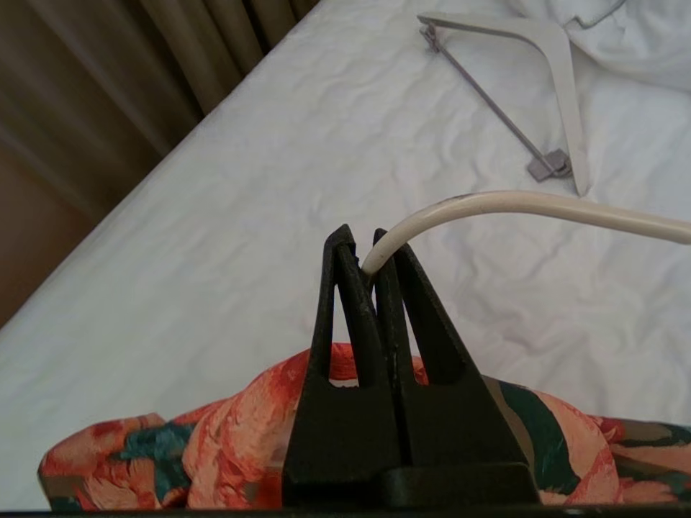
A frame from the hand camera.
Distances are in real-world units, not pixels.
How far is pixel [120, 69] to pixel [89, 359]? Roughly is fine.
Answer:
43 inches
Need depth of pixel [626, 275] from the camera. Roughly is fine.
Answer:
21 inches
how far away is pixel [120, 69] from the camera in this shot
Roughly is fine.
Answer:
54 inches
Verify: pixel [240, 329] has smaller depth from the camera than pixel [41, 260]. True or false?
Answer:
true
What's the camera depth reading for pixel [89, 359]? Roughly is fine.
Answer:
25 inches
